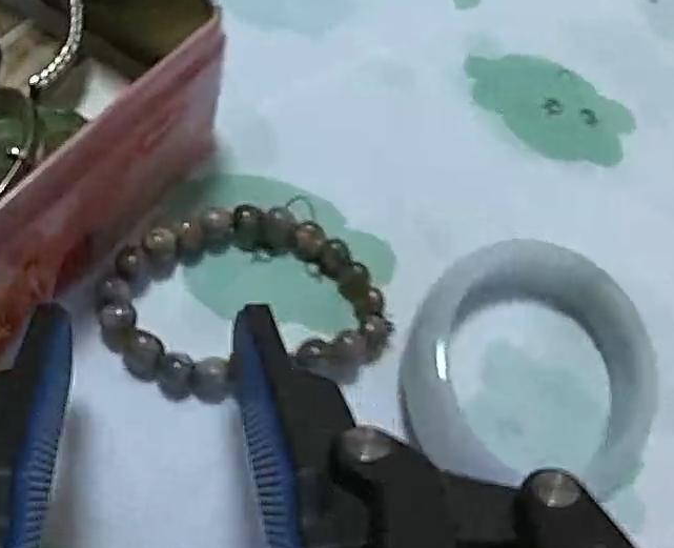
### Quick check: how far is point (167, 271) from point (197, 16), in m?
~0.066 metres.

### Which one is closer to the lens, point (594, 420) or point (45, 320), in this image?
Point (45, 320).

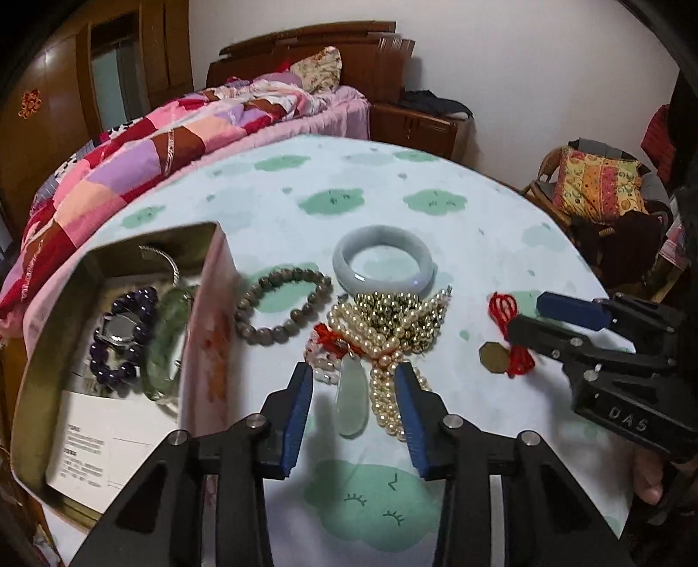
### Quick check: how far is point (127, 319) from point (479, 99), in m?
~1.900 metres.

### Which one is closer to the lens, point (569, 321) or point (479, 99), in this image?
Point (569, 321).

